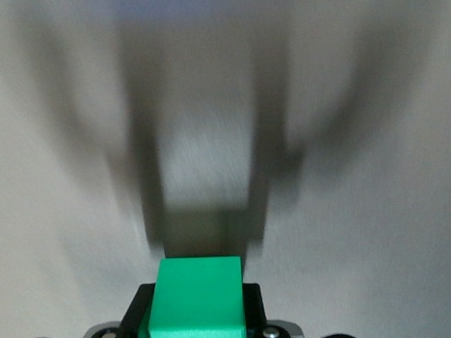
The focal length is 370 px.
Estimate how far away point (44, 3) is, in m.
0.114
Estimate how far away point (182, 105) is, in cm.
13.3
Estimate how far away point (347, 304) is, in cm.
19.4
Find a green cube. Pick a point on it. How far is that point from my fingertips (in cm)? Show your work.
Where the fingertips would meet: at (199, 302), depth ≈ 16.4 cm
Green cube: at (197, 324), depth ≈ 13.3 cm
Forward = object depth − fingertip depth = 13.3 − 16.4 = -3.1 cm
Right of the fingertips ≈ 0.1 cm
Down from the fingertips ≈ -0.4 cm
Total distance = √(forward² + right² + down²) = √((-3.1)² + 0.1² + (-0.4)²) = 3.1 cm
